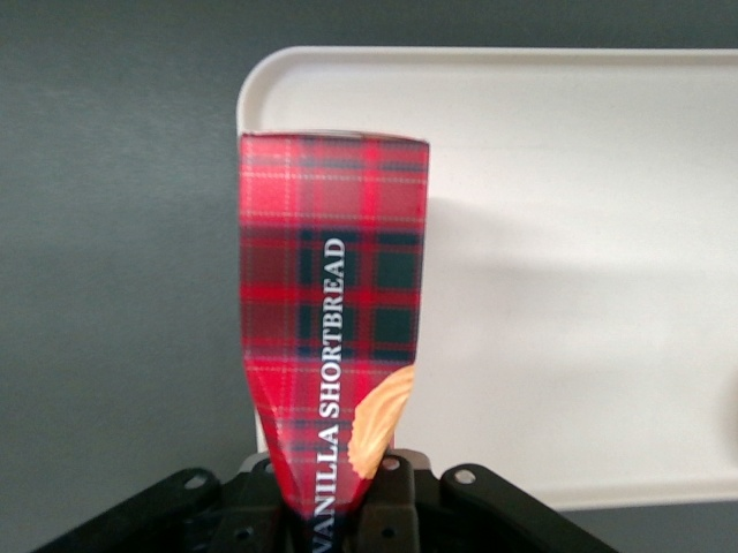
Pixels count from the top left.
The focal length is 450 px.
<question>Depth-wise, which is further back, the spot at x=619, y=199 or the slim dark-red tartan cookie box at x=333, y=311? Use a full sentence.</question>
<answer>Measured from the camera, the farther of the spot at x=619, y=199 and the slim dark-red tartan cookie box at x=333, y=311 is the spot at x=619, y=199.</answer>
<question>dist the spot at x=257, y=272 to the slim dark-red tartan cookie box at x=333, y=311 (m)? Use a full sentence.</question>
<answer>The segment joining the spot at x=257, y=272 and the slim dark-red tartan cookie box at x=333, y=311 has a length of 0.018 m.</answer>
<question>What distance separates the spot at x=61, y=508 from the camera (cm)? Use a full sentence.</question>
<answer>Relative to the camera, the spot at x=61, y=508 sits at a depth of 26.6 cm.</answer>
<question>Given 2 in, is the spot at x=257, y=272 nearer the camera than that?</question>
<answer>nope</answer>
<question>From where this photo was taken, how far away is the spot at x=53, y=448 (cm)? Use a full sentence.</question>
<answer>The distance from the camera to the spot at x=53, y=448 is 25.9 cm.</answer>
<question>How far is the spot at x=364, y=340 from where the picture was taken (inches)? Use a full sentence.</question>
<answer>The depth of the spot at x=364, y=340 is 3.7 in.</answer>
